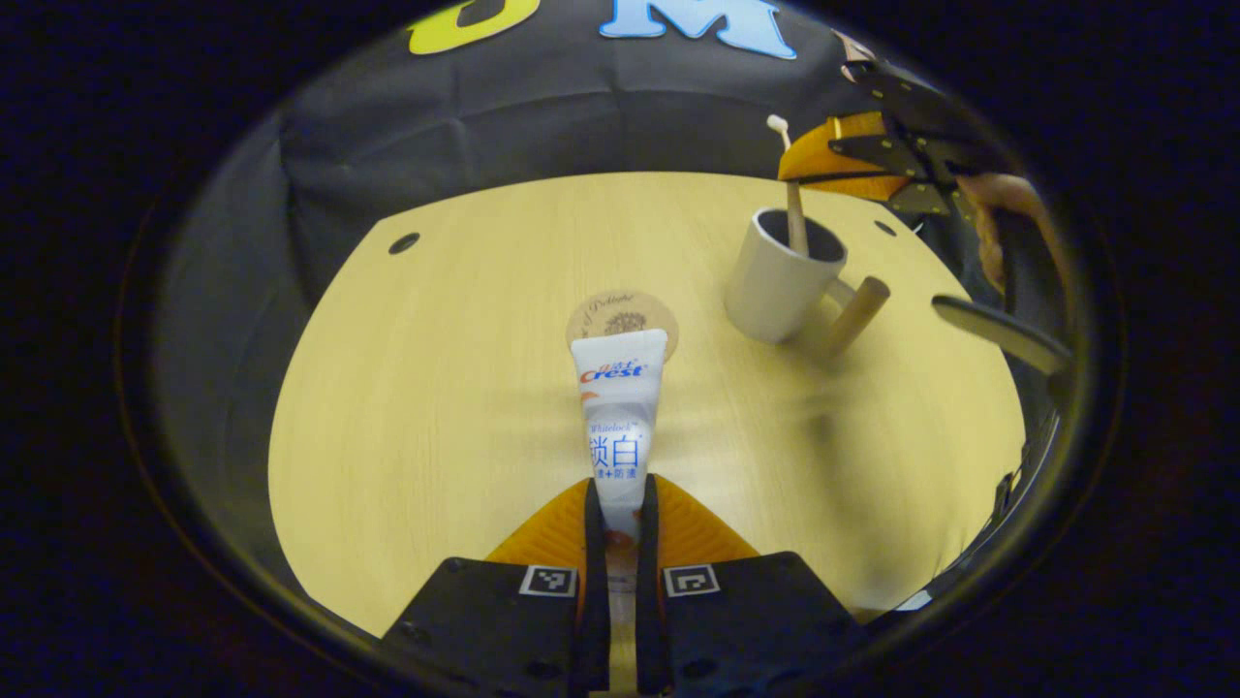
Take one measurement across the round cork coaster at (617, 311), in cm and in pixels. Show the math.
True span ~ 9.9 cm
Edges: (574, 312), (677, 331)
Apparent span = sqrt((677 - 574)**2 + (331 - 312)**2) = 105 px
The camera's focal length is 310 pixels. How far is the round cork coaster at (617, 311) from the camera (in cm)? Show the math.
Distance = focal length * true span / apparent span = 310 * 9.9 / 105 = 29.2 cm
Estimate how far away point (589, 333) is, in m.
0.274
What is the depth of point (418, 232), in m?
0.406
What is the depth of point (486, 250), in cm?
35.7
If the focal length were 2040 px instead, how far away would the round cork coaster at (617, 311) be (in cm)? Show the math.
Distance = focal length * true span / apparent span = 2040 * 9.9 / 105 = 192.3 cm
